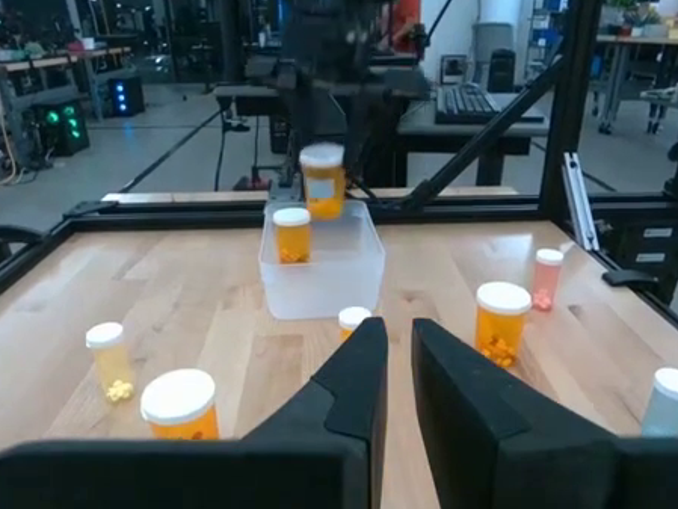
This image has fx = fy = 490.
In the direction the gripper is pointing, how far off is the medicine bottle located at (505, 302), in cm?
Roughly 27.3 centimeters.
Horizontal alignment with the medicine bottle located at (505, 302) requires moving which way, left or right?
Right.
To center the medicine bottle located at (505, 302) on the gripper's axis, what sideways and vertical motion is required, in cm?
Right 11.3 centimeters, down 11.8 centimeters.
